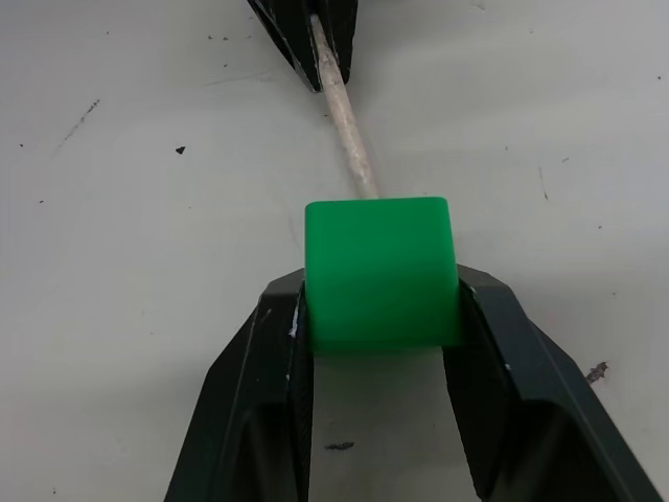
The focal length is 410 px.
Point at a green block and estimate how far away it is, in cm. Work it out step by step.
Location: (382, 272)
Edge pixels: (305, 277), (457, 271)
Apparent span = √((457 − 305)² + (277 − 271)²) = 152 px
Real span ≈ 2.8 cm
Depth = focal length × real span ÷ apparent span = 410 × 2.8 ÷ 152 = 7.6 cm
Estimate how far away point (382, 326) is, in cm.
7.2
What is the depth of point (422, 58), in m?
0.122
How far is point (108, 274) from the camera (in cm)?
10.2
